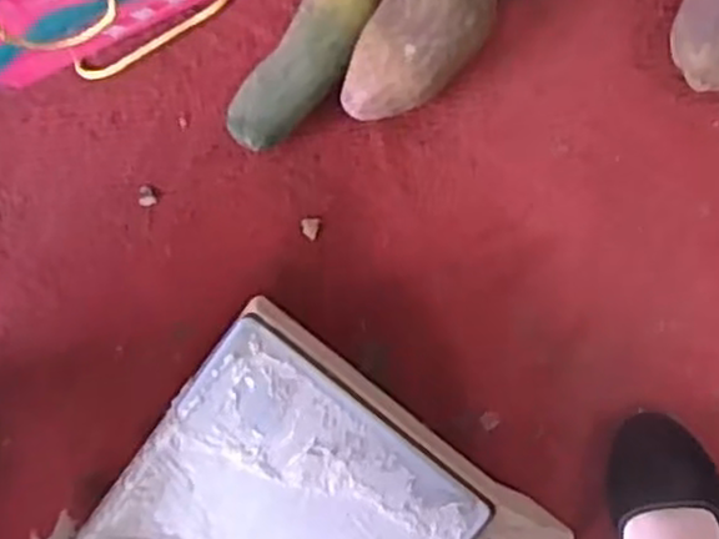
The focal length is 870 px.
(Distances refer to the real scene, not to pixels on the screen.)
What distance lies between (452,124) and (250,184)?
0.177 m

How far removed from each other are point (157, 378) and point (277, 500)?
18.1cm

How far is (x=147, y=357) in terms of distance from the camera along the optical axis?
2.532ft

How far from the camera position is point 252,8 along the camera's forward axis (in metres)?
0.757

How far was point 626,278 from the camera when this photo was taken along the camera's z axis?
67.9cm

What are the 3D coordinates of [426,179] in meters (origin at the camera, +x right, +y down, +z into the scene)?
(0.057, -0.073, 0.723)

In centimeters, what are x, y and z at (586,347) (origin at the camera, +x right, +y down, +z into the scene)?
(18.5, 6.4, 68.7)

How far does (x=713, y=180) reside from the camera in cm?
66.1

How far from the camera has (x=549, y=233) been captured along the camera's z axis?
700 millimetres

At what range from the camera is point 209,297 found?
2.500 ft

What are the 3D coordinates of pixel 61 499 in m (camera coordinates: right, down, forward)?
(-0.257, 0.204, 0.795)

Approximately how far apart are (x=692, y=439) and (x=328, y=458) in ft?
0.903

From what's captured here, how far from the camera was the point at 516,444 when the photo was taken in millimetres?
695

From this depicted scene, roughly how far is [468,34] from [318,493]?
1.166 ft

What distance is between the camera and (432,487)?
0.614m

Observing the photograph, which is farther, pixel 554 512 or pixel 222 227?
pixel 222 227

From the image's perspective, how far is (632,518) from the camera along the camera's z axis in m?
0.627

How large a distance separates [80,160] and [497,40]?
0.376m

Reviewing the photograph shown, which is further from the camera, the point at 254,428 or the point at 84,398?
the point at 84,398

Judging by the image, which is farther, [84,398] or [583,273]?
[84,398]

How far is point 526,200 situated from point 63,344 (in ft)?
1.393
